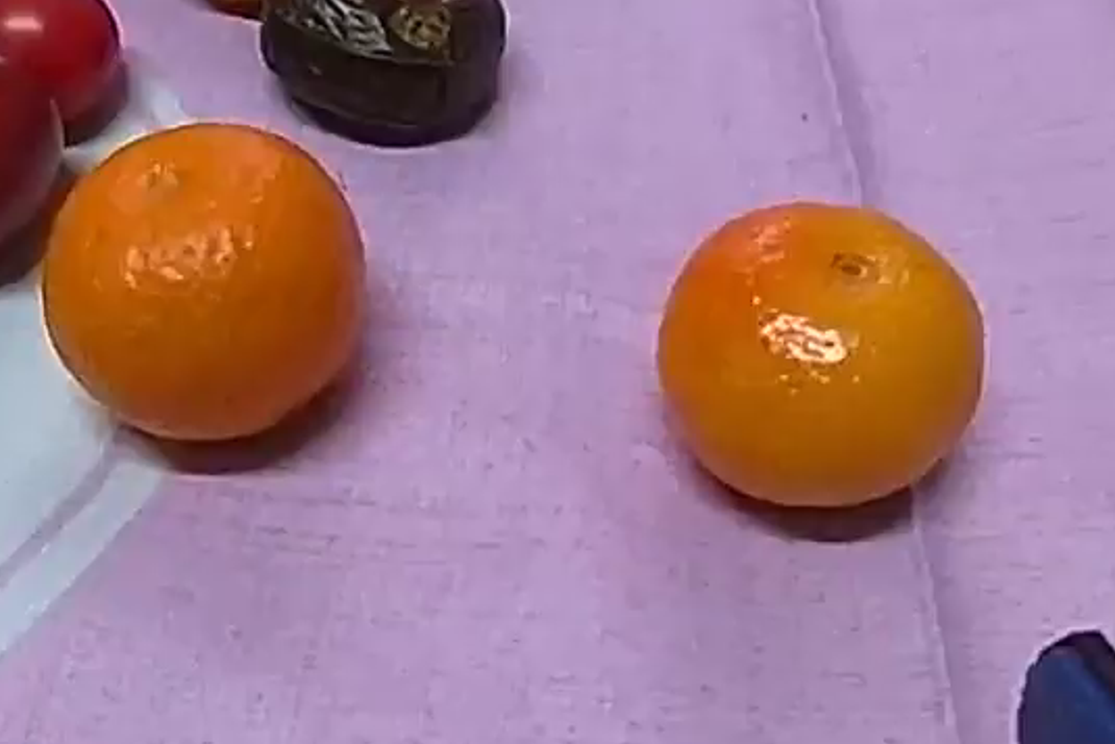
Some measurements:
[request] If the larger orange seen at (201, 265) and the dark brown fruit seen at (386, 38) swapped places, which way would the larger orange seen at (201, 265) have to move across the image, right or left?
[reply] Right.
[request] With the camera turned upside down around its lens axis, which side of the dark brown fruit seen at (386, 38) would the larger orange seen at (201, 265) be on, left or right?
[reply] Right.
